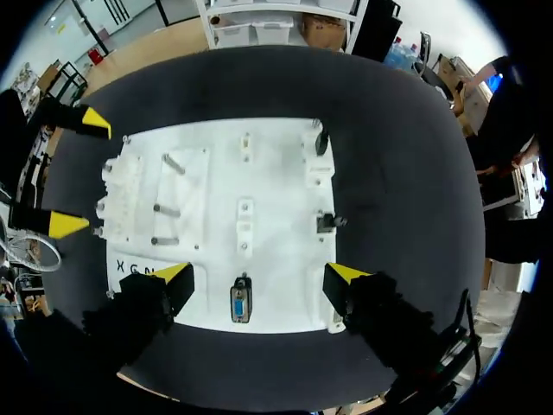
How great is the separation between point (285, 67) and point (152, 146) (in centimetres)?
24.7

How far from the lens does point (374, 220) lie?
18.9 centimetres

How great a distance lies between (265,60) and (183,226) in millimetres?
305

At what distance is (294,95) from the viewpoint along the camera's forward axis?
0.762 ft

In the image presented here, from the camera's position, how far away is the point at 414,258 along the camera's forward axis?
0.576 feet

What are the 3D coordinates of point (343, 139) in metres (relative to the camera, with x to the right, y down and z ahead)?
(0.101, -0.081, 0.214)

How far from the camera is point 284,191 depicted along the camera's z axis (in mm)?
194

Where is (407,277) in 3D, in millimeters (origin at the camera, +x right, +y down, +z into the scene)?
(184, 98, 171)

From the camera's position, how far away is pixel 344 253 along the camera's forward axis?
0.596 feet

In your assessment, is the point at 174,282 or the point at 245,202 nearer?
the point at 174,282

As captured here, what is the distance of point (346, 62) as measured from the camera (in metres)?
0.259

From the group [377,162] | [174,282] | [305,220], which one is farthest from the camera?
[377,162]

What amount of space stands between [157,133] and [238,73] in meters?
0.163

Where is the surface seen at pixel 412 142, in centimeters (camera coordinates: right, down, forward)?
(23.9, -9.8, 21.5)

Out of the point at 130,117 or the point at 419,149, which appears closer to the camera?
the point at 419,149

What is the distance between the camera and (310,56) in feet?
0.855

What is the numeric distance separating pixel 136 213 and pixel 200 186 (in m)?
0.099

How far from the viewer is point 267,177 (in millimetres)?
198

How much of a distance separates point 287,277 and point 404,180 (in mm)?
204

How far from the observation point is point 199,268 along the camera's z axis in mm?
175

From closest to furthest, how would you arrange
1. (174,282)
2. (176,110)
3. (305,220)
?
(174,282)
(305,220)
(176,110)

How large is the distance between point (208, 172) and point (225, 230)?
0.226ft

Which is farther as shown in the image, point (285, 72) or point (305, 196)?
point (285, 72)
